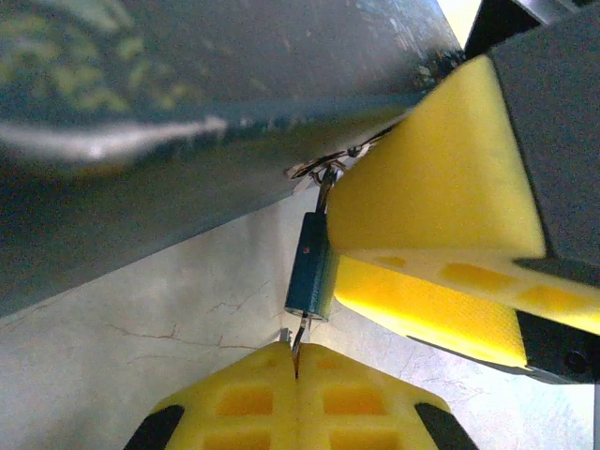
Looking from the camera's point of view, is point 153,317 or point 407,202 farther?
point 153,317

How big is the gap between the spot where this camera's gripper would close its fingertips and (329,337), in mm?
48

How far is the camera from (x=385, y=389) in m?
0.068

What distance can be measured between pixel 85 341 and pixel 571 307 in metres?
0.095

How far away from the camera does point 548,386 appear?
30.7cm

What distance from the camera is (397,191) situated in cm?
6.4

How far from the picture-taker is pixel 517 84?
53 millimetres

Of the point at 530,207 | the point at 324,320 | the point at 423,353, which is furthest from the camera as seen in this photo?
the point at 423,353

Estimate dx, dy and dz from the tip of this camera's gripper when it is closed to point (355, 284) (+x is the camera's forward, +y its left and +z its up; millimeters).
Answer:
(26, -19, 16)

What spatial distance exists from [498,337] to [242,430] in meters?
0.086

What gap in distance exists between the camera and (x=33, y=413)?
0.233 feet

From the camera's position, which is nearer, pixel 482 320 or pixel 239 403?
pixel 239 403

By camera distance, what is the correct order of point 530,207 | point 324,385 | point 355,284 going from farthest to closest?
point 355,284
point 324,385
point 530,207

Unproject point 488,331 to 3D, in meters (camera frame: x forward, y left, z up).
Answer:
(0.110, -0.058, -0.032)

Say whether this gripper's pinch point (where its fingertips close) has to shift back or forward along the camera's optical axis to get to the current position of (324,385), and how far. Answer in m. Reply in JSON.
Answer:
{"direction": "back", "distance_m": 0.022}

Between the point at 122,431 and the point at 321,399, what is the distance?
0.155ft

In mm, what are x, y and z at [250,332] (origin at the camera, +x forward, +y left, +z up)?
(115, 14, -33)

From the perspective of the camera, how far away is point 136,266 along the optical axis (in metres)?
0.096

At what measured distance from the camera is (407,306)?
4.48 inches

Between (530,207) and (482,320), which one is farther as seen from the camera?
(482,320)

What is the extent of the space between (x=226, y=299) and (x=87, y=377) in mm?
43

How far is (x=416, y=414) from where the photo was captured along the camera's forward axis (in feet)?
0.197

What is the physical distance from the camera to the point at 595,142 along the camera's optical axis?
49 millimetres

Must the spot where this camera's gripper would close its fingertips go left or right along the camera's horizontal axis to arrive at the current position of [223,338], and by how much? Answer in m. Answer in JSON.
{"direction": "left", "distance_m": 0.021}

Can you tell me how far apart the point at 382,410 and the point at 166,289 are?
2.51 inches

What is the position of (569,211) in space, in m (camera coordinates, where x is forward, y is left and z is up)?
(0.046, -0.035, 0.002)
